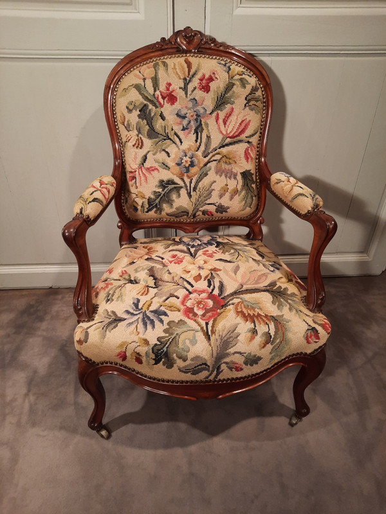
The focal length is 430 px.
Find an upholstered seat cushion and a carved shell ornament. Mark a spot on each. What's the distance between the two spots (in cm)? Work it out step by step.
Upholstered seat cushion: at (200, 311), depth: about 101.1 cm
Carved shell ornament: at (189, 41), depth: about 118.2 cm
Gap in the image plane: about 73.0 cm
Depth gap = 118.2 - 101.1 = 17.1 cm
Straight-line distance = sqrt(gap in the image plane^2 + depth gap^2) = sqrt(73.0^2 + 17.1^2) = 75.0 cm
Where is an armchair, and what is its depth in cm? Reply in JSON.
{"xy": [195, 277], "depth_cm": 110.7}
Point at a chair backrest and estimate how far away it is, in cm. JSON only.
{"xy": [188, 133], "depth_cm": 123.3}
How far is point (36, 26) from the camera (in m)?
1.278
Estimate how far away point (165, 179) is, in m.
1.262
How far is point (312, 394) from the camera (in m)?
1.355
